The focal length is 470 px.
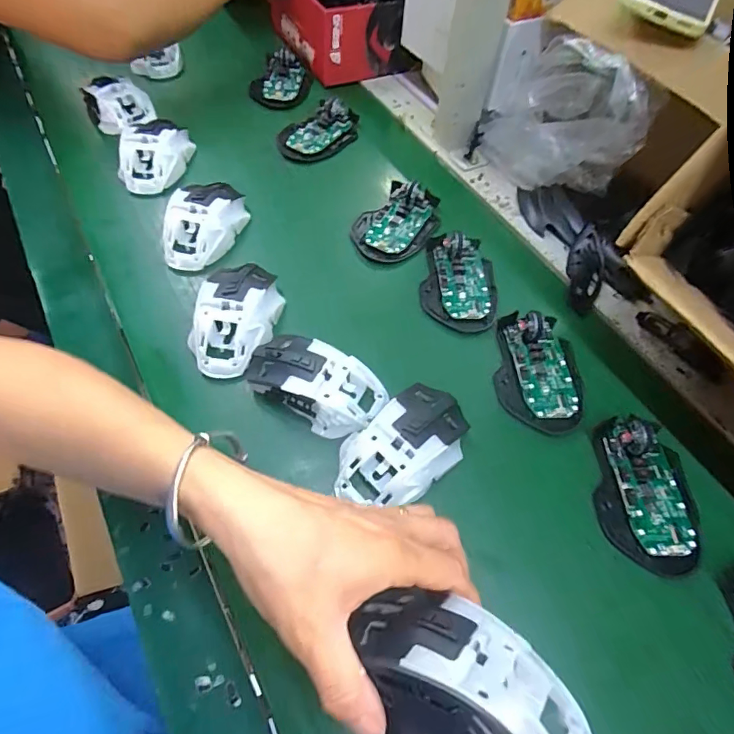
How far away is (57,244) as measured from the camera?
47.3 cm

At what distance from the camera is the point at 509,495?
1.150 ft

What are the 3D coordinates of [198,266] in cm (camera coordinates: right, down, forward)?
(-16.3, -9.7, 45.5)

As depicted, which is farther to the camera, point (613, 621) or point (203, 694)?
point (613, 621)

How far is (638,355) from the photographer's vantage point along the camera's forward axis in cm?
43.0

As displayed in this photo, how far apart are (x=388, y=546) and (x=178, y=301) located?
32.0 cm

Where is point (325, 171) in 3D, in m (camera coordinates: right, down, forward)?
(-0.049, -0.230, 0.553)

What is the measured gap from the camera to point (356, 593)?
0.691 ft

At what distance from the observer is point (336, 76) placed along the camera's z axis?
66.0 centimetres

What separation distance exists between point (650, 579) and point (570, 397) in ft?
0.467

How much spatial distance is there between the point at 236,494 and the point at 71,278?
33.8 cm

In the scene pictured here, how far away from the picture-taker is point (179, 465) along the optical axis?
0.766 ft

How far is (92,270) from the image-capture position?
1.488ft

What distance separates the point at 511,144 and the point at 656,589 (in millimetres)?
465

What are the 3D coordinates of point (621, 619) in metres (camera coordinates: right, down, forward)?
(0.168, 0.166, 0.310)

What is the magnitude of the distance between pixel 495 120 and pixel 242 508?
53.4 cm

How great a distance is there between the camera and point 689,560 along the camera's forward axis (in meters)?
0.330

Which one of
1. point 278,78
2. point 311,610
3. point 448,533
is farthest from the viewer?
point 278,78

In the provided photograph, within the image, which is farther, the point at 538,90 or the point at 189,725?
the point at 538,90

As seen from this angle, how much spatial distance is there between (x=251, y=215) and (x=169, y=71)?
0.994ft

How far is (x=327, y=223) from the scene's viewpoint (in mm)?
501

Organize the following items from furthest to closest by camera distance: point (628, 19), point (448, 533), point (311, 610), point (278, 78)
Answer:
1. point (278, 78)
2. point (628, 19)
3. point (448, 533)
4. point (311, 610)

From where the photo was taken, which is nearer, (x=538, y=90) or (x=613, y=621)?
(x=613, y=621)
